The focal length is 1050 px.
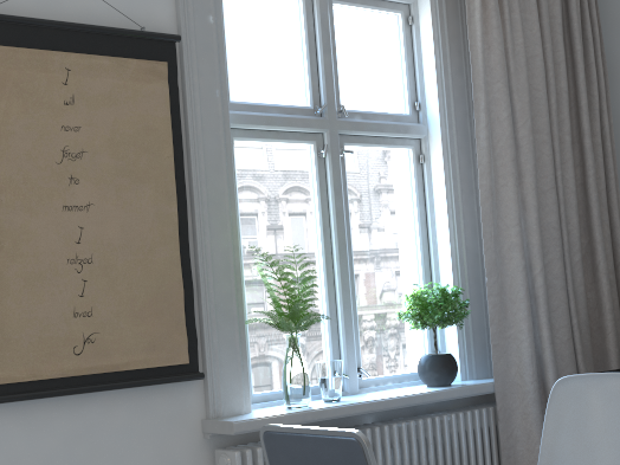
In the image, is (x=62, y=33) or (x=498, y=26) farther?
(x=498, y=26)

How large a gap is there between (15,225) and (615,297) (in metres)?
2.58

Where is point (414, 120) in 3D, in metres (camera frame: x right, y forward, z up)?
(0.43, 4.34, 0.46)

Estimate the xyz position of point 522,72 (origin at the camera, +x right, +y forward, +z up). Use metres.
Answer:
(0.85, 4.22, 0.63)

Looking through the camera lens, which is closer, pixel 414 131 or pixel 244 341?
pixel 244 341

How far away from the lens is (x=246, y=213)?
12.4 ft

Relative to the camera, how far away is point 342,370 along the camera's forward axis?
3714 mm

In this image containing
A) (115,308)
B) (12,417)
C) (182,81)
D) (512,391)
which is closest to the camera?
(12,417)

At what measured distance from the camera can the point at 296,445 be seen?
103 inches

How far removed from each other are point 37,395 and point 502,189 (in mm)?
2012

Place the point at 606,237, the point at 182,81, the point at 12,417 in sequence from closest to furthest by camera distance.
the point at 12,417 → the point at 182,81 → the point at 606,237

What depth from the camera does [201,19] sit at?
11.7 feet

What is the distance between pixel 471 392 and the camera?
3966 mm

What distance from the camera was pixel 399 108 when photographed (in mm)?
4322

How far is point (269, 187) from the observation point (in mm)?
3861

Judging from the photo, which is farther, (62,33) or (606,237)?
(606,237)

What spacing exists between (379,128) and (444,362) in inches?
37.6

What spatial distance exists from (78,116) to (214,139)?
0.51 metres

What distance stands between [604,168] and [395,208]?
963mm

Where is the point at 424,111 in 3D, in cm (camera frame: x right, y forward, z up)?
(47, 434, 49)

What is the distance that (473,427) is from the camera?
4041 mm

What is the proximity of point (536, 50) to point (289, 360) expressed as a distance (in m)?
1.71

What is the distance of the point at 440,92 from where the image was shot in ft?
14.1
